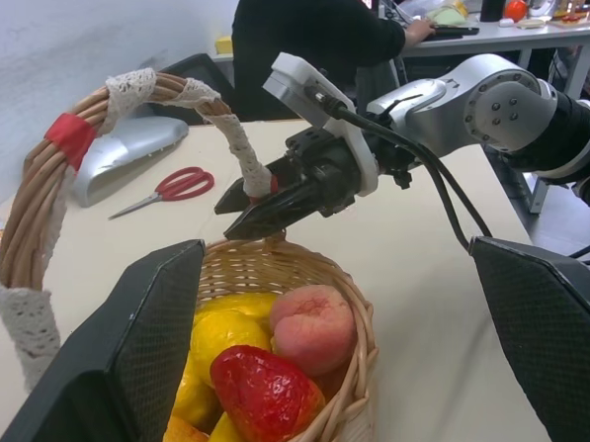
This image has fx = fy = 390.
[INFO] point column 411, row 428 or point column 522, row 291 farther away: point column 411, row 428
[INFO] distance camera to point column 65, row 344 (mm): 60
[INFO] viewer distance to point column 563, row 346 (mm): 68
